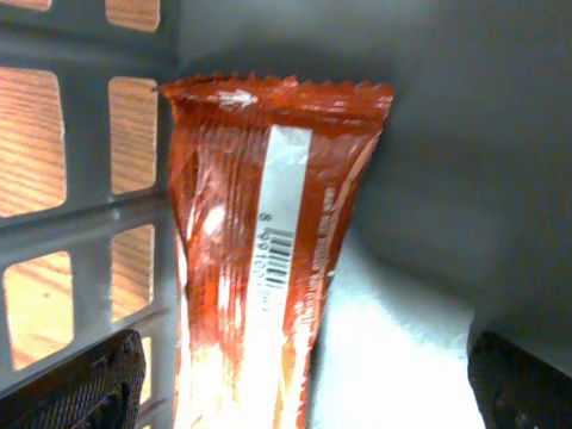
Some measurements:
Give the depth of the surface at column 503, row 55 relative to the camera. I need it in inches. Roughly 2.9in
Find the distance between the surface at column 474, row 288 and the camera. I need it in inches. Roughly 3.5in
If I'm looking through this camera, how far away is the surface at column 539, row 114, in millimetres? Roughly 74mm
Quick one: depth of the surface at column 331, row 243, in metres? Roughly 0.092m
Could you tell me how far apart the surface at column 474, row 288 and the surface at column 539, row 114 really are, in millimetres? Roughly 41mm
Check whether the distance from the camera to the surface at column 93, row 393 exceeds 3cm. Yep
